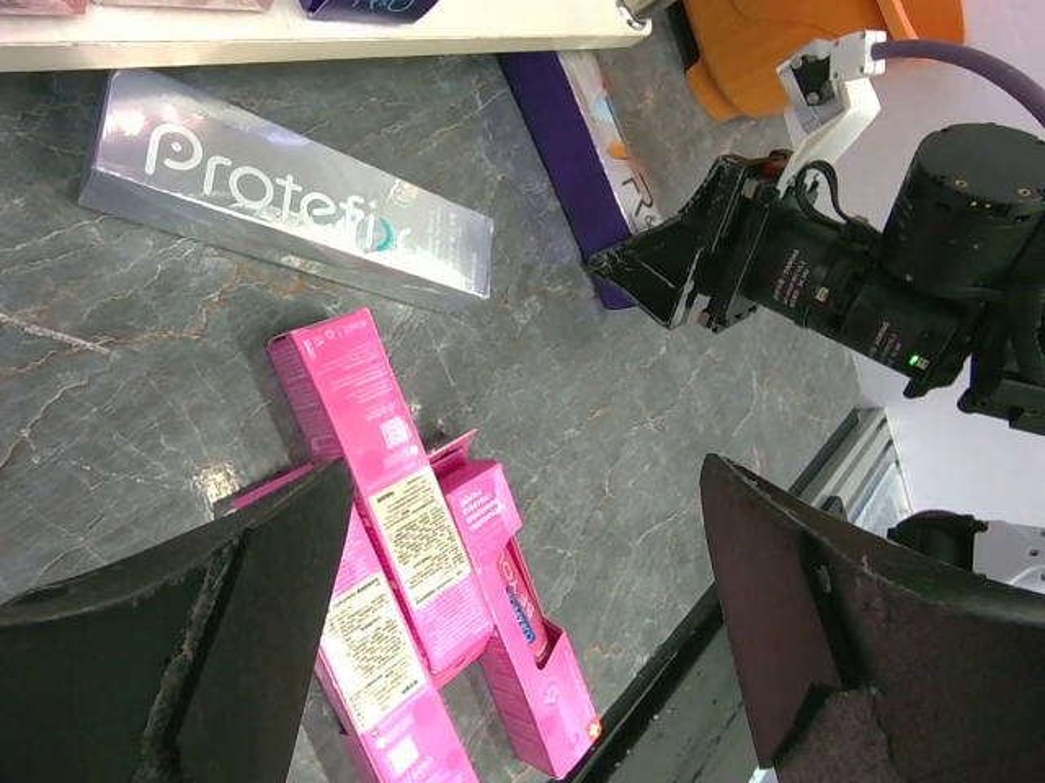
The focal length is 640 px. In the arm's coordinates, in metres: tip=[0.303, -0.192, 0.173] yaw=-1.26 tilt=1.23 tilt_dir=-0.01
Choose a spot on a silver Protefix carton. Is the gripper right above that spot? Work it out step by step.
Silver Protefix carton: pixel (183, 163)
Going straight down, the gripper lands at: (269, 503)
Gap right in the picture ≈ -0.058 m
Gap up in the picture ≈ 0.115 m
Picture right, in the arm's axes = (cos(yaw), sin(yaw)) = (cos(-1.26), sin(-1.26)) = (0.306, -0.952)
Picture up, in the arm's axes = (-sin(yaw), cos(yaw)) = (0.952, 0.306)
Move = gap right · picture right + gap up · picture up = -0.058 · (0.306, -0.952) + 0.115 · (0.952, 0.306) = (0.092, 0.090) m
Target = tip + move = (0.303, -0.192) + (0.092, 0.090) = (0.395, -0.102) m
Length of the move = √(0.092² + 0.090²) = 0.129 m
Lined up (within 0.02 m)? 0.129 ≥ 0.02, so no
